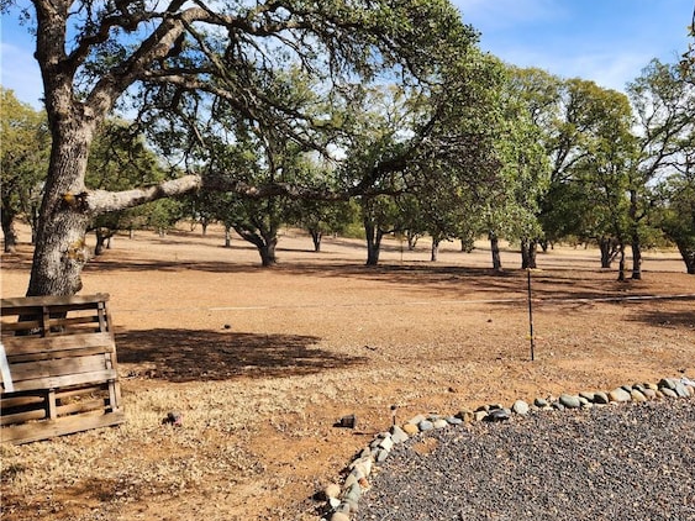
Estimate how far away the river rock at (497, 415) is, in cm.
647.3
